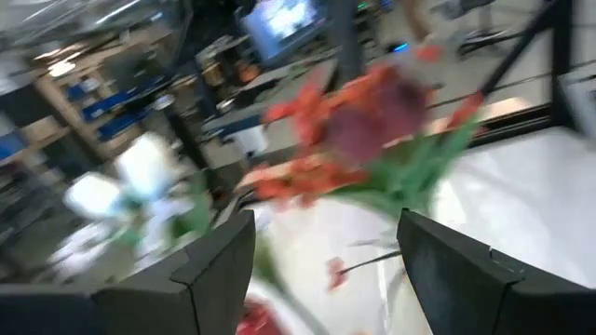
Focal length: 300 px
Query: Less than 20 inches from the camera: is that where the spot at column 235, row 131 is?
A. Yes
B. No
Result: B. No
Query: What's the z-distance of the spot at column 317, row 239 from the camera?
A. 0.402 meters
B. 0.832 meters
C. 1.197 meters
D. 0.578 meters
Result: D. 0.578 meters
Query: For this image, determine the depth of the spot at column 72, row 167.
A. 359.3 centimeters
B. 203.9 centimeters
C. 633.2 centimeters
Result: A. 359.3 centimeters
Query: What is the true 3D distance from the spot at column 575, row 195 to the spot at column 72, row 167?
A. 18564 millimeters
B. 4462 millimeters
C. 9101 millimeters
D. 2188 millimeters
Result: B. 4462 millimeters
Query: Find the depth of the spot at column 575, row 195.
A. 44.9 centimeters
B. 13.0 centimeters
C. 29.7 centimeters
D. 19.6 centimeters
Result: A. 44.9 centimeters
